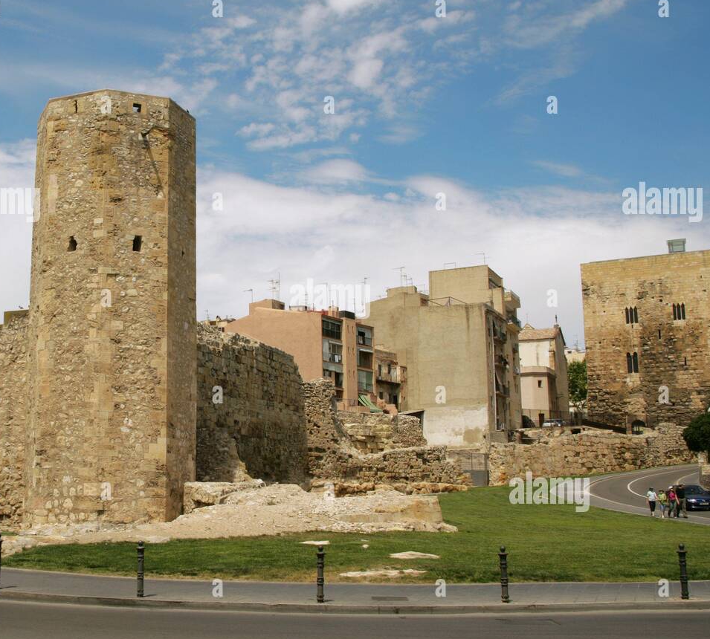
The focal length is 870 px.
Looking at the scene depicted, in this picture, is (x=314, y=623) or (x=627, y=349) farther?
(x=627, y=349)

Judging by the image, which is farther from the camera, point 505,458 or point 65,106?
point 505,458

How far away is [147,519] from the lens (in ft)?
67.1

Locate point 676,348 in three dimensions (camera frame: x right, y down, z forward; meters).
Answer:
(26.39, 2.36, 72.01)

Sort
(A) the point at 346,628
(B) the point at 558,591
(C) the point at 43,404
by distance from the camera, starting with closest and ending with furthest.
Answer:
1. (A) the point at 346,628
2. (B) the point at 558,591
3. (C) the point at 43,404

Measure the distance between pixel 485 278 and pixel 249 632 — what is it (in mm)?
70320

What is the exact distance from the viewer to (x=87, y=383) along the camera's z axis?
2091cm

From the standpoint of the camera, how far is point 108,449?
20634mm

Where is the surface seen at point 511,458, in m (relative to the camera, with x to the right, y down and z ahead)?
(9.10, 8.09, 50.85)

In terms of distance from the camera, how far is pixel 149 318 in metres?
21.5

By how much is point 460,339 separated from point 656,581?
56.7 m

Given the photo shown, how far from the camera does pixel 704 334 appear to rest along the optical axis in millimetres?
71145

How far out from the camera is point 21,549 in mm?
17872

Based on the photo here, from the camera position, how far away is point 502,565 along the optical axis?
1242cm

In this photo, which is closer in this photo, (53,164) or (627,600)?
(627,600)

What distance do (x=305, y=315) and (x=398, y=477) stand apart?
104 ft

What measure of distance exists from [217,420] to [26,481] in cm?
656

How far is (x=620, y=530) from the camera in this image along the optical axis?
24.5 meters

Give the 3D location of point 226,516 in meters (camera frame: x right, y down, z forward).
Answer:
(-3.05, 4.66, 20.43)

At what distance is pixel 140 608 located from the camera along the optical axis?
12010 mm

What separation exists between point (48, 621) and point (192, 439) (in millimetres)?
11888

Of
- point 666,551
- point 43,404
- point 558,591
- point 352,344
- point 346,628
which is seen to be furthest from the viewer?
point 352,344

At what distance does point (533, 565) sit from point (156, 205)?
1279 centimetres
